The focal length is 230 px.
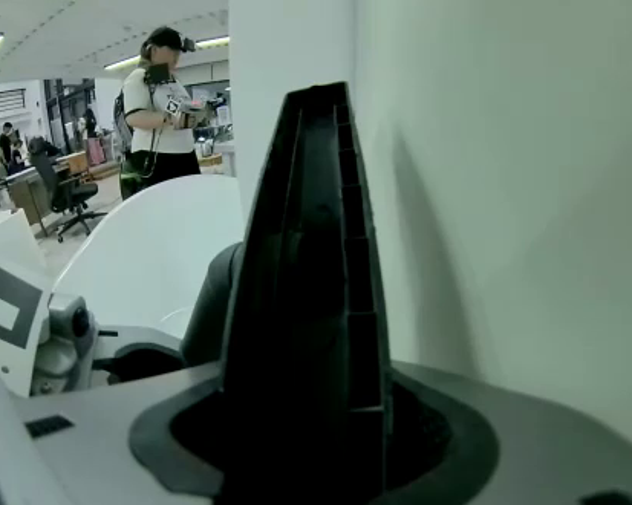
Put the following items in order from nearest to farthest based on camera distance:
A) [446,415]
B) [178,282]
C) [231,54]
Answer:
[446,415], [231,54], [178,282]

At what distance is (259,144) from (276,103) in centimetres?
7.2

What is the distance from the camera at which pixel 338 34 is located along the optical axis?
250 mm

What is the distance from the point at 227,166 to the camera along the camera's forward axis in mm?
1365

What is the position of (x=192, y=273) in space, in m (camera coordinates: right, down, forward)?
(-0.544, 0.094, 0.946)

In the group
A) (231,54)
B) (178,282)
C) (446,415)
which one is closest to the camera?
(446,415)

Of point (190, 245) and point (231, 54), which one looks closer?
point (231, 54)

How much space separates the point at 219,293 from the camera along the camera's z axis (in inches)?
4.56

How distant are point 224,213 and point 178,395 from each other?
971 mm

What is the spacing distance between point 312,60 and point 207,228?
0.842 m

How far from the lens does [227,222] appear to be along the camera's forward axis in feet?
3.073

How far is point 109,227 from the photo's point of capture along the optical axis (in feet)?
2.441

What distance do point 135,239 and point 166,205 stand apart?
7.84 inches

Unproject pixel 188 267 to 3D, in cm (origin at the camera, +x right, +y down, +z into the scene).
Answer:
(-55.8, 6.8, 94.3)

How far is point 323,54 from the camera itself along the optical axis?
0.268m

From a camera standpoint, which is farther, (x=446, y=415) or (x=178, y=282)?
(x=178, y=282)

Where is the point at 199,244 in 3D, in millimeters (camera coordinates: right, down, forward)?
(-509, -34, 949)

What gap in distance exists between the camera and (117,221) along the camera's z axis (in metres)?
0.779

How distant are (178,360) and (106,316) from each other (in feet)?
2.632

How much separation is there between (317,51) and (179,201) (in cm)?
91.2

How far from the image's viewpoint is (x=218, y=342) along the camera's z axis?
12.1 cm

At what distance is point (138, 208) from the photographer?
0.853m
